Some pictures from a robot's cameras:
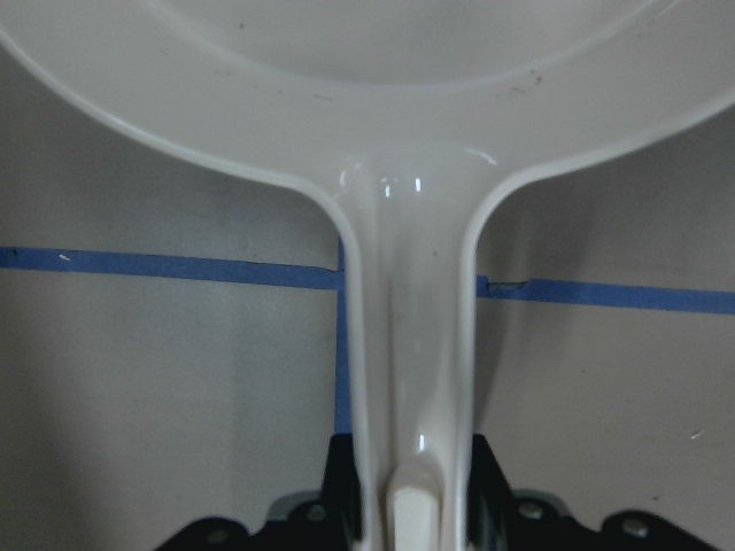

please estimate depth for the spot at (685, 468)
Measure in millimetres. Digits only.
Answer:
247
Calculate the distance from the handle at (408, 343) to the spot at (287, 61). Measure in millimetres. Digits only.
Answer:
96
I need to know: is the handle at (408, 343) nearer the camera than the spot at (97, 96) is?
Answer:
Nope
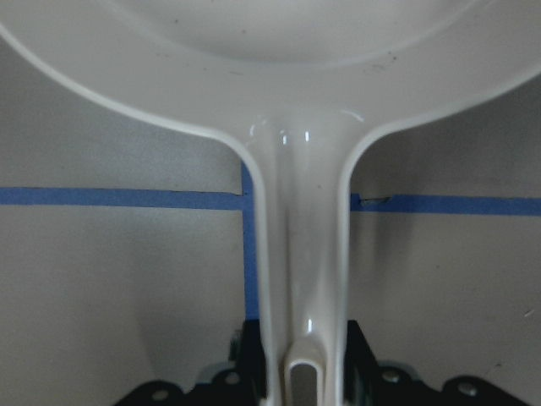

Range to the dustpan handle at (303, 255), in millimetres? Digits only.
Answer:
142
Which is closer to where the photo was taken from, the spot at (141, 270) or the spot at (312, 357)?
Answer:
spot at (312, 357)
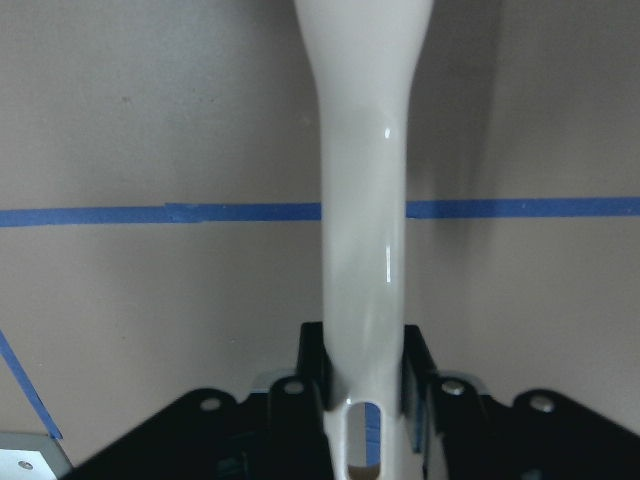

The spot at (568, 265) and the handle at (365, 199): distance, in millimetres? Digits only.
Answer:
158
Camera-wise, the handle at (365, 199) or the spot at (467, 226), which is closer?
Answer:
handle at (365, 199)
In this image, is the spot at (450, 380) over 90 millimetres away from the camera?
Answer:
Yep
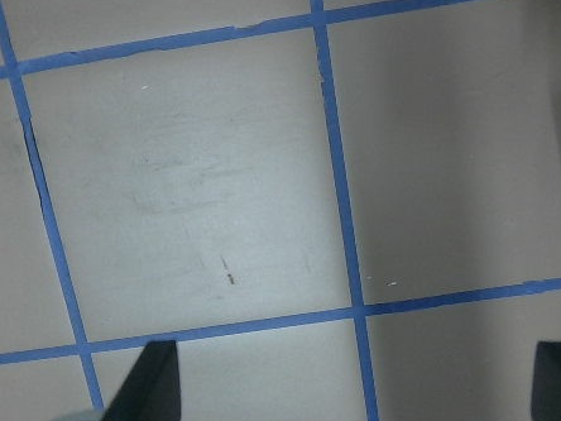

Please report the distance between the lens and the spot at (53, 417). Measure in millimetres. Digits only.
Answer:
538
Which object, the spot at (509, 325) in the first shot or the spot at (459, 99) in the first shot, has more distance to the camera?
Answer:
spot at (509, 325) in the first shot
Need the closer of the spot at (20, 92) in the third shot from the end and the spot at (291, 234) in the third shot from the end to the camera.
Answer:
spot at (291, 234) in the third shot from the end
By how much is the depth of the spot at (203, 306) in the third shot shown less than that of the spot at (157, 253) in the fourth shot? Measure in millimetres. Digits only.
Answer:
224
